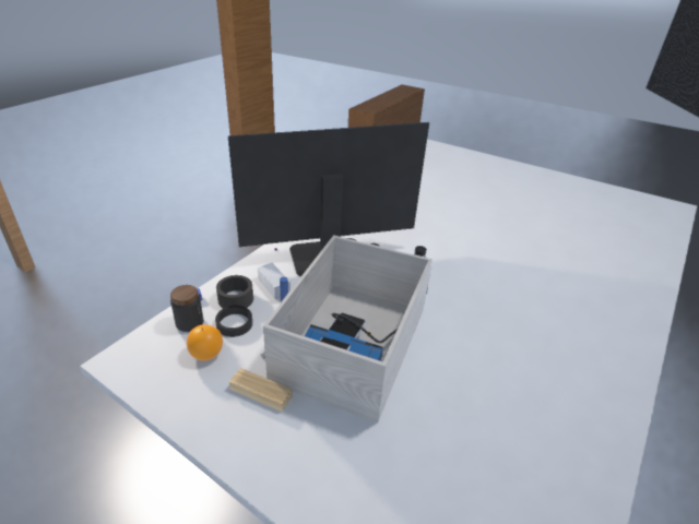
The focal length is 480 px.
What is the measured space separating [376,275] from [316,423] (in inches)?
17.09

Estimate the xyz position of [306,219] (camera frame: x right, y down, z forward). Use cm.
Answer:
(-12.4, -12.0, 137.5)

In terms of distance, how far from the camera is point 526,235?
1639mm

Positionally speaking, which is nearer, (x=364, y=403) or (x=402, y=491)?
(x=402, y=491)

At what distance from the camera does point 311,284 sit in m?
1.175

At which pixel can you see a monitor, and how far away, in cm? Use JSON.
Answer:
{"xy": [326, 185], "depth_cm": 129.7}

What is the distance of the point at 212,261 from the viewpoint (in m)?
2.527

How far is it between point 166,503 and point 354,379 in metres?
0.936

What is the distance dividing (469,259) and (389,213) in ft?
0.952

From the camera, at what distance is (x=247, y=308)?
1.234 metres

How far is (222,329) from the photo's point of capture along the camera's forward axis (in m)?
1.171

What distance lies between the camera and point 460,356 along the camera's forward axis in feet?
3.846

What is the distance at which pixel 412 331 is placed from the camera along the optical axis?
1178 millimetres

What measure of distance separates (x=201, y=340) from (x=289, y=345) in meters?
0.231

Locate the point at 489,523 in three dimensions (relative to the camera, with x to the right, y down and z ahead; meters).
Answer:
(0.240, 0.450, 0.853)

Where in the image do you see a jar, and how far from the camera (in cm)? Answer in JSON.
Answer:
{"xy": [186, 308], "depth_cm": 113.4}

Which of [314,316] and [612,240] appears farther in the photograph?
[612,240]

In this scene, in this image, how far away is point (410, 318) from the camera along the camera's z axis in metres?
1.075

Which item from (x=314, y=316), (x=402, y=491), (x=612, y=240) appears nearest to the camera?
(x=402, y=491)

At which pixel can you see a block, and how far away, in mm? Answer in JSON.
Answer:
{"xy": [261, 389], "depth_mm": 1021}
